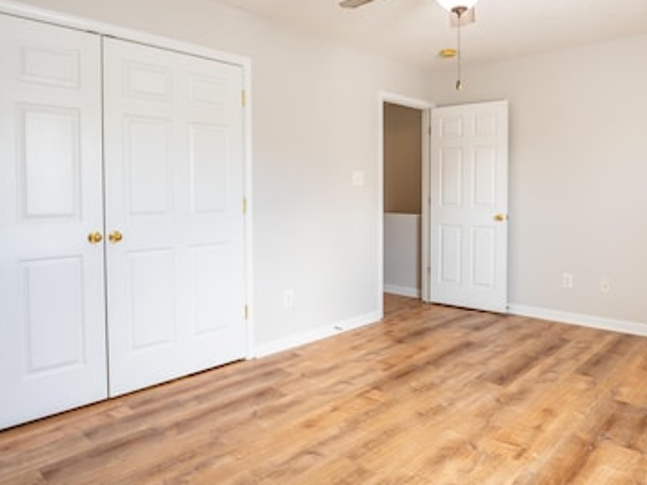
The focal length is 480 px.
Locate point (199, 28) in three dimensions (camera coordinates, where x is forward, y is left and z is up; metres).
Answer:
(3.07, 0.80, 1.41)

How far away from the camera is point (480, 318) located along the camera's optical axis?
443 cm

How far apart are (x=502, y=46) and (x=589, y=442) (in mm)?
3174

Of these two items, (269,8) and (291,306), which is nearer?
(269,8)

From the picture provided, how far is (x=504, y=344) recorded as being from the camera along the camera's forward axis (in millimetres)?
3693

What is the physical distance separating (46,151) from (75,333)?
995 millimetres

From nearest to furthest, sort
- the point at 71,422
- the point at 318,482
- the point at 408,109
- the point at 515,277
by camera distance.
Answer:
the point at 318,482, the point at 71,422, the point at 515,277, the point at 408,109

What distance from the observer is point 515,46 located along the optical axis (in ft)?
13.0

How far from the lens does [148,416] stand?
8.91 feet

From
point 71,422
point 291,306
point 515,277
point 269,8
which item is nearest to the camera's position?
point 71,422

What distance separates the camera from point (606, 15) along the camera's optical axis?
3183mm

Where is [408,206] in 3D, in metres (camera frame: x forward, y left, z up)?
(6.35, -1.16, 0.51)

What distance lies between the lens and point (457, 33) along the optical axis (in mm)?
3624

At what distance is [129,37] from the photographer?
2794mm

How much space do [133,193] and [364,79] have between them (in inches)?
90.1

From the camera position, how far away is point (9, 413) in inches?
102

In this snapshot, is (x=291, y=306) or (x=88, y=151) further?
(x=291, y=306)

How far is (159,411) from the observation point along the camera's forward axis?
278 cm

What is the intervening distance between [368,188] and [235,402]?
223 cm

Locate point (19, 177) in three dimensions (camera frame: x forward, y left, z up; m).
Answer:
(2.51, 1.53, 0.34)

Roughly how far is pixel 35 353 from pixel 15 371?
113 millimetres

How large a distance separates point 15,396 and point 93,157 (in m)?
1.29

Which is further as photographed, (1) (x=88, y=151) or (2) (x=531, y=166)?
(2) (x=531, y=166)
